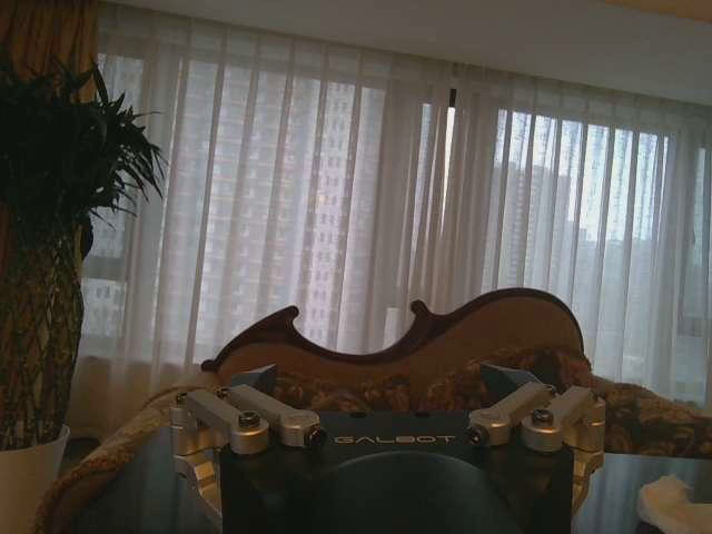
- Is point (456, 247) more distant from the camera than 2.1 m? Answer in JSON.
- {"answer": true}
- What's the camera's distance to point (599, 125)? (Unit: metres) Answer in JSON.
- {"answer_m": 2.73}
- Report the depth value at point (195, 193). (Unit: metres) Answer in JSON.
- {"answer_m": 2.39}
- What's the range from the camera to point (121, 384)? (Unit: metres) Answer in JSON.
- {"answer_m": 2.34}
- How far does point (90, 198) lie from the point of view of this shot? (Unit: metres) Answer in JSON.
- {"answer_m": 1.67}
